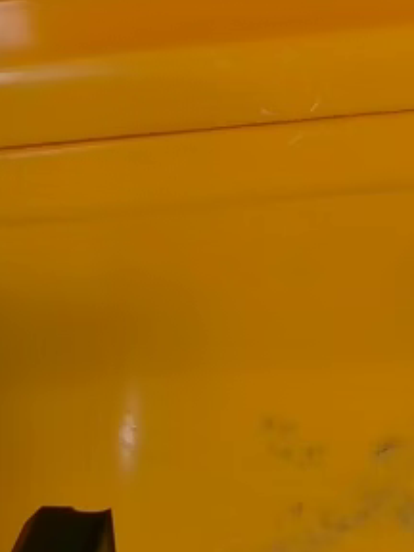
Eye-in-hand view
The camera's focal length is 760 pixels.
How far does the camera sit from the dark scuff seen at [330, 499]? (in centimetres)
25.6
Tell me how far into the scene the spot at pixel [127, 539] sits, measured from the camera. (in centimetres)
27.5
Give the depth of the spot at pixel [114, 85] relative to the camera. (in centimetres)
13.0
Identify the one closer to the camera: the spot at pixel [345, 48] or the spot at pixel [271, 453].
spot at pixel [345, 48]
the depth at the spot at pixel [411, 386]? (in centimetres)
23.1
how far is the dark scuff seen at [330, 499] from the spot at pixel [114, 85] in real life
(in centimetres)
17.4
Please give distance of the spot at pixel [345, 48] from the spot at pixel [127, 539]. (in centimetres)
20.5
